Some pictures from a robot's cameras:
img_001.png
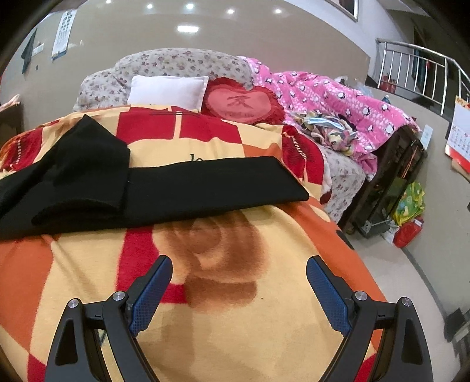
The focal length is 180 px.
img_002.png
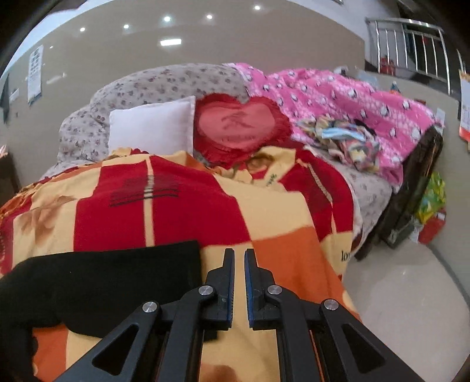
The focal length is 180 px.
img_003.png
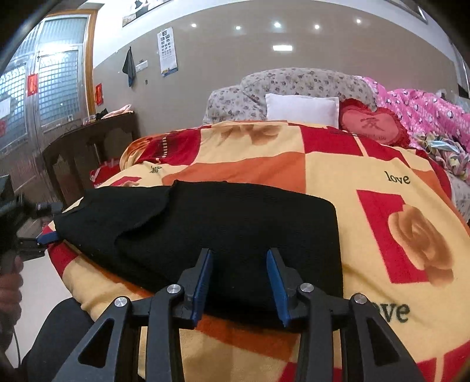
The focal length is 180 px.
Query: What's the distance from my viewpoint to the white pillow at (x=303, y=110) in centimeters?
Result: 78 cm
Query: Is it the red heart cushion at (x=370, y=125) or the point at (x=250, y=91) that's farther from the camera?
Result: the point at (x=250, y=91)
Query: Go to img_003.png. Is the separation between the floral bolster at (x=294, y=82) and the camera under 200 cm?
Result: yes
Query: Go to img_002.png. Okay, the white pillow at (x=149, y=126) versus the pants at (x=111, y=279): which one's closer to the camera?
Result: the pants
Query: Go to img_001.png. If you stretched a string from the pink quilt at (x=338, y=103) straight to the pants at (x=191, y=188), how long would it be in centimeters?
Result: 98 cm
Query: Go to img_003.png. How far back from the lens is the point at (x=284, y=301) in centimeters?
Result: 7 cm
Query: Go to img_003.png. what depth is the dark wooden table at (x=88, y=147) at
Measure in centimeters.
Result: 159 cm
